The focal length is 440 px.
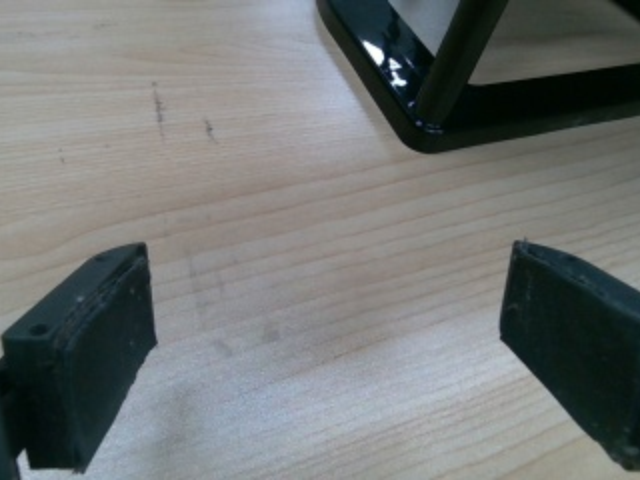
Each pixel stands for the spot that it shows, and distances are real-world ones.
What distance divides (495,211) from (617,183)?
7.2 centimetres

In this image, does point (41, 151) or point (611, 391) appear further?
point (41, 151)

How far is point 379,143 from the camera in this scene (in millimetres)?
208

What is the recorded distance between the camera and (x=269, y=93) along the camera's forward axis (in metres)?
0.215

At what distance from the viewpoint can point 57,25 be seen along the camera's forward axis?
21.9 centimetres

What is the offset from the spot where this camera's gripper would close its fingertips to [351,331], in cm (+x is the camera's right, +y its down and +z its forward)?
(1.1, 2.4, 3.8)

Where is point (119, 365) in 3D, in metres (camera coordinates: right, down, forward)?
(-0.038, 0.023, 0.078)

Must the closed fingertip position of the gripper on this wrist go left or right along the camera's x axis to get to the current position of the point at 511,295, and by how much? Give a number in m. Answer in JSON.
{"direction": "right", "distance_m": 0.042}

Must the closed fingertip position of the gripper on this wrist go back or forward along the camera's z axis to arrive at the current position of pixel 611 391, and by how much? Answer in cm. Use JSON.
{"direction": "back", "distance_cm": 4.0}

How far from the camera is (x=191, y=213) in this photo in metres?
0.168

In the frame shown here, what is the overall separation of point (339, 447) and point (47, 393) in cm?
9.3

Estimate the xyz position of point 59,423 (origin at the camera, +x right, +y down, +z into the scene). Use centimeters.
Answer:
(-3.9, 2.7, 6.1)

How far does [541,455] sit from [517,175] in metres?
0.123

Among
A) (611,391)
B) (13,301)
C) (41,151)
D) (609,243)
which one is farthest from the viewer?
(609,243)

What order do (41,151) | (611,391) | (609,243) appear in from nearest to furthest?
(611,391) < (41,151) < (609,243)

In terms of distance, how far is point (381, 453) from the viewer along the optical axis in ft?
0.432

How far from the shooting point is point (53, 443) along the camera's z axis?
0.202 feet

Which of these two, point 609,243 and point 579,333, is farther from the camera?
point 609,243

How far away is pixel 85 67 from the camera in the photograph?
0.671 feet

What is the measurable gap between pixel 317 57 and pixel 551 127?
0.126m

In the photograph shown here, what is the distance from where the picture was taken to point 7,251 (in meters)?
0.145

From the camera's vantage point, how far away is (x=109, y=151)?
178 mm

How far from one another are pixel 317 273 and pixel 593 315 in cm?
9.8

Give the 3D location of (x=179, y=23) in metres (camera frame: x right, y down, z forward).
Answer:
(-0.079, -0.122, 0.237)

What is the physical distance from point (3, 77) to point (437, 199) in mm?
209

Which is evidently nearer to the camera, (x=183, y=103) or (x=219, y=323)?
(x=219, y=323)

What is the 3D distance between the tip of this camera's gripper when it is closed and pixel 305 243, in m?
0.056
